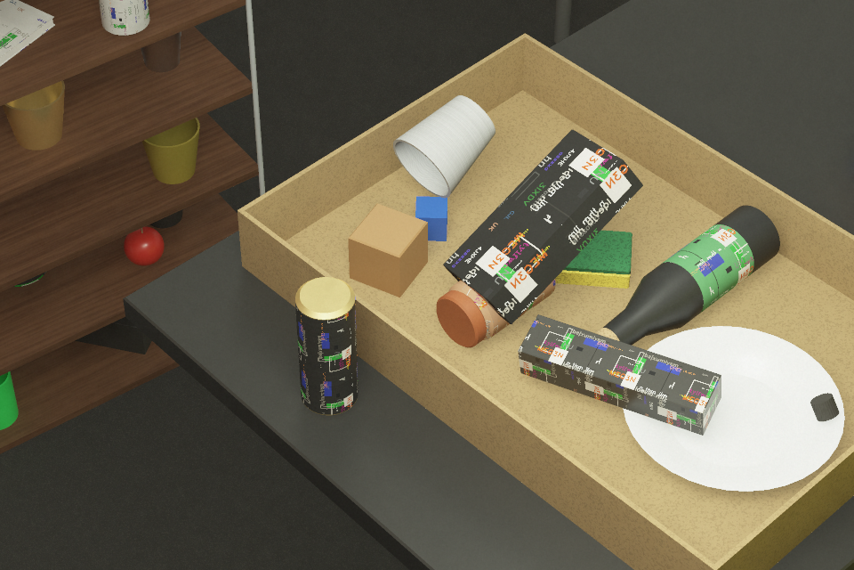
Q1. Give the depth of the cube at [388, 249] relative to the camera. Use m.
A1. 1.9 m

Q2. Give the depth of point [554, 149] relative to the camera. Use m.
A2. 1.9 m

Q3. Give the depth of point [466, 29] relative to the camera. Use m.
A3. 3.7 m

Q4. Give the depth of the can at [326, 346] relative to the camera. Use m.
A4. 1.8 m

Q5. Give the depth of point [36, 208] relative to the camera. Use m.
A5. 2.9 m

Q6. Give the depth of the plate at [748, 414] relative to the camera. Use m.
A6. 1.8 m

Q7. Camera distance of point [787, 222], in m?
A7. 2.0 m

